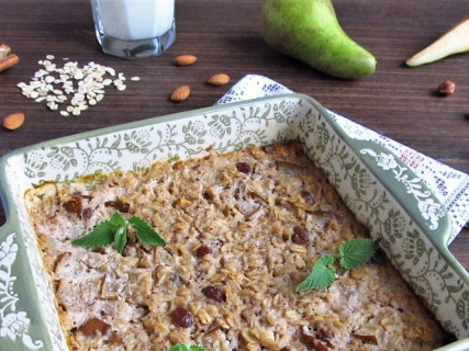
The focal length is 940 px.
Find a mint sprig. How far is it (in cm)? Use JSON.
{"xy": [119, 234], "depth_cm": 53.3}
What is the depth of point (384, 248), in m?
0.545
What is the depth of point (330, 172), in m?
0.578
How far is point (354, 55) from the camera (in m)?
0.701
